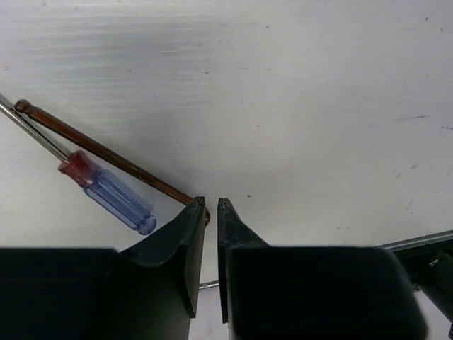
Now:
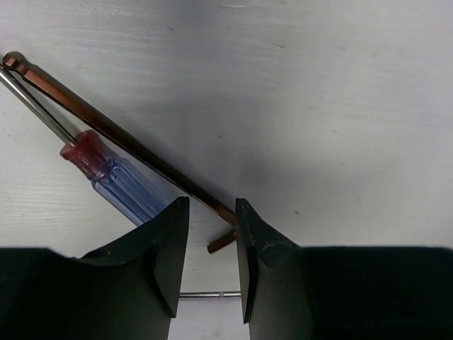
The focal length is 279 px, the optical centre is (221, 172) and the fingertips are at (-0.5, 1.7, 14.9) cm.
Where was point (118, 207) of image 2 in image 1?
[106, 206]
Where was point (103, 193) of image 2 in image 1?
[93, 196]
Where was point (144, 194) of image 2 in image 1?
[125, 194]
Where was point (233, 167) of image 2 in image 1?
[190, 164]
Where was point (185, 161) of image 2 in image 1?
[152, 163]
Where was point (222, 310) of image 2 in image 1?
[209, 304]
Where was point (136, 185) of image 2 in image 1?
[118, 188]
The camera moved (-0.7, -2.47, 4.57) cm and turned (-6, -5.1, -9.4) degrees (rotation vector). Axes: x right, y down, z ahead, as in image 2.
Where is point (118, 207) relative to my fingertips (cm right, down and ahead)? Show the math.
In image 1: (106, 206)
Lens distortion: small
With the camera's turn undone = (106, 206) rotated by (6, 5.1, 9.4) degrees = (133, 160)
Shift in y = 160 − 207 = -47 px
Pixels from centre = 160 − 172 = -12 px
Depth = (focal length × move down − pixels from centre × move ahead) ÷ shift = (279 × (-2.47) − (-12) × 4.57) ÷ (-47) = (-689.13 − (-54.84)) ÷ (-47) = -634.29 ÷ (-47) = 13.5 cm
Right of the camera = (x − centre x) × depth ÷ focal length = (118 − 221) × 13.5 ÷ 279 = -5.0 cm
Down from the camera = (y − centre y) × depth ÷ focal length = (207 − 172) × 13.5 ÷ 279 = 1.7 cm
From the fingertips = (right, down, depth) − fingertips = (-5.0, 1.7, 13.5) − (-0.5, 1.7, 14.9) = (-4.5, 0.0, -1.4) cm
Is that point where the fingertips would close? maybe
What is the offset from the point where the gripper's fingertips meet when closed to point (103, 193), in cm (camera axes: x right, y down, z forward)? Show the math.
In image 1: (93, 196)
Lens distortion: small
With the camera's turn undone = (93, 196) rotated by (6, 5.1, 9.4) degrees = (122, 148)
Shift in y = 148 − 193 = -45 px
Pixels from centre = 148 − 172 = -24 px
Depth = (focal length × move down − pixels from centre × move ahead) ÷ shift = (279 × (-2.47) − (-24) × 4.57) ÷ (-45) = (-689.13 − (-109.68)) ÷ (-45) = -579.45 ÷ (-45) = 12.9 cm
Right of the camera = (x − centre x) × depth ÷ focal length = (103 − 221) × 12.9 ÷ 279 = -5.5 cm
Down from the camera = (y − centre y) × depth ÷ focal length = (193 − 172) × 12.9 ÷ 279 = 1.0 cm
From the fingertips = (right, down, depth) − fingertips = (-5.5, 1.0, 12.9) − (-0.5, 1.7, 14.9) = (-5.0, -0.7, -2.0) cm
Is that point where the fingertips would close? no
